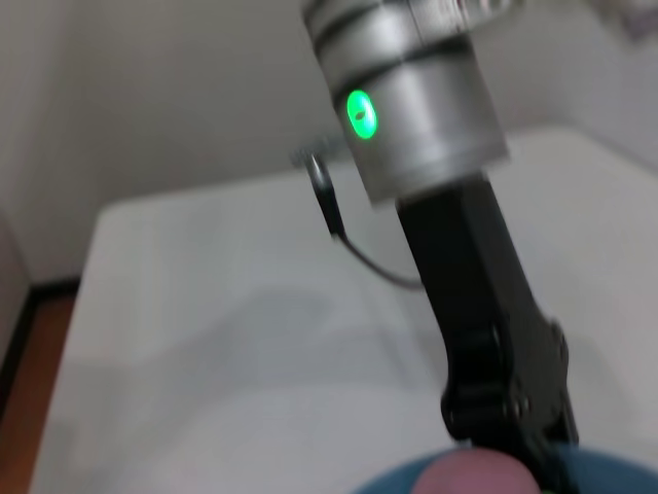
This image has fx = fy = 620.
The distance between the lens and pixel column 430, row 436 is 40.8 cm.
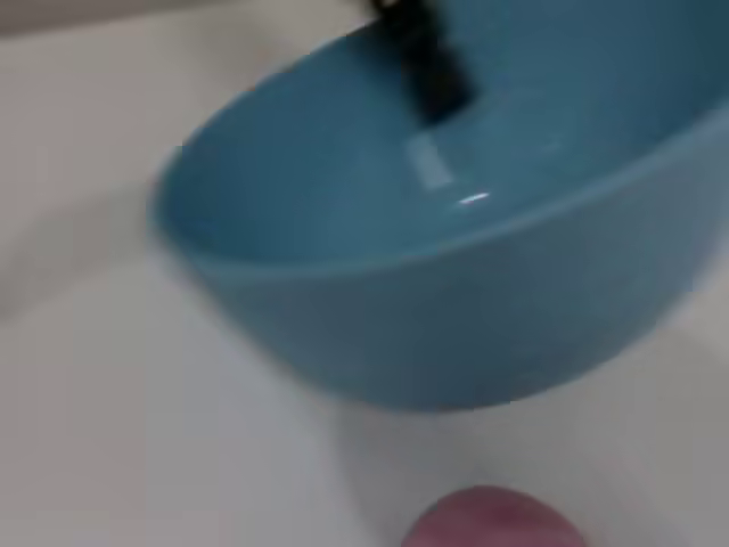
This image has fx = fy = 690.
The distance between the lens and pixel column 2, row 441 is 27.1 cm.
